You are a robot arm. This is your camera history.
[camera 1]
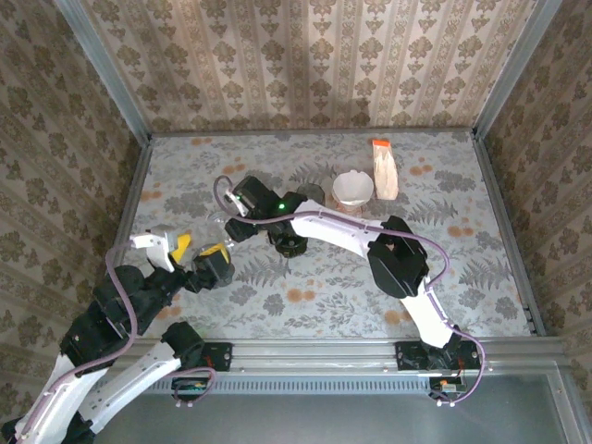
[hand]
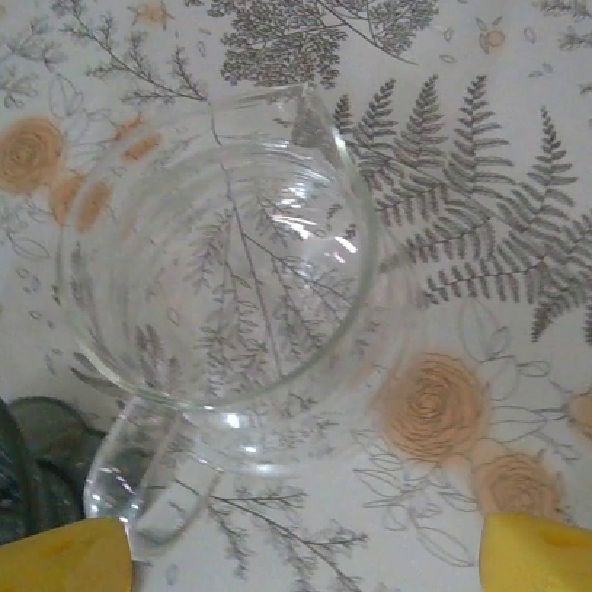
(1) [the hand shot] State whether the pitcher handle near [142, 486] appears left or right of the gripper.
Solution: left
